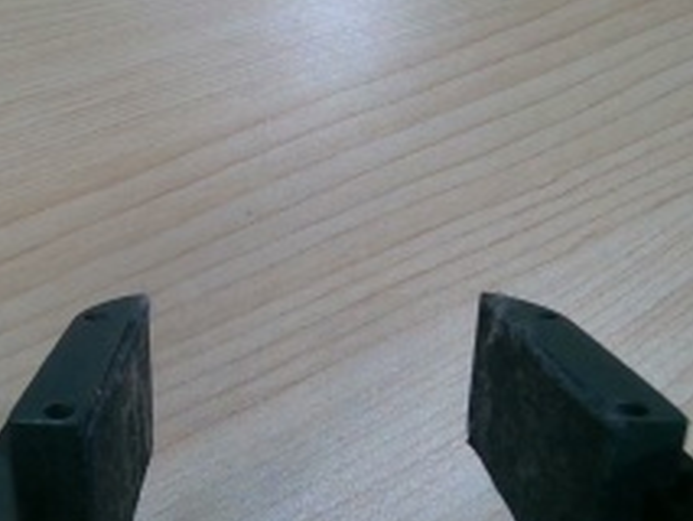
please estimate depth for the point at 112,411 Roughly 3.1 in
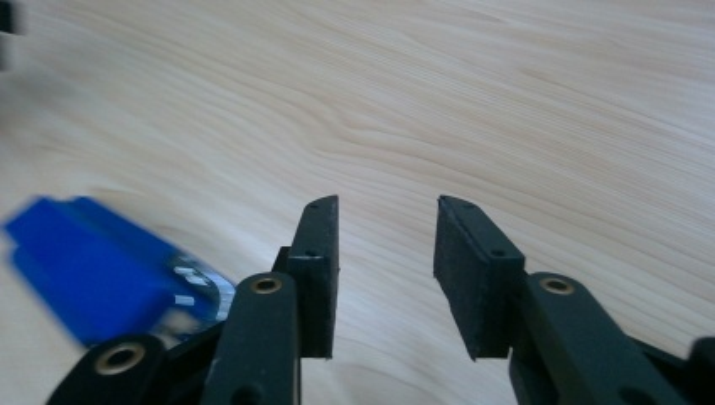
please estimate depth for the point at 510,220 Roughly 7.1 in
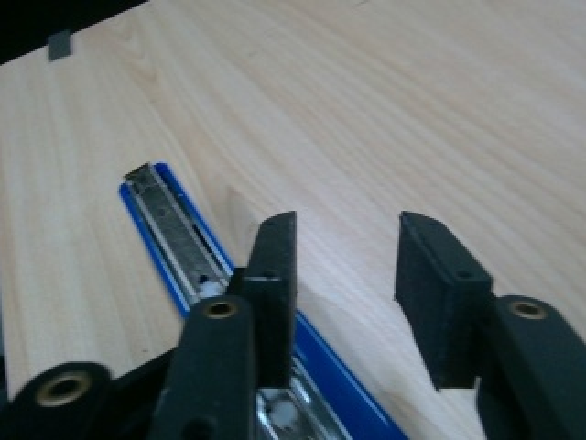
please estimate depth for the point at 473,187 Roughly 7.4 in
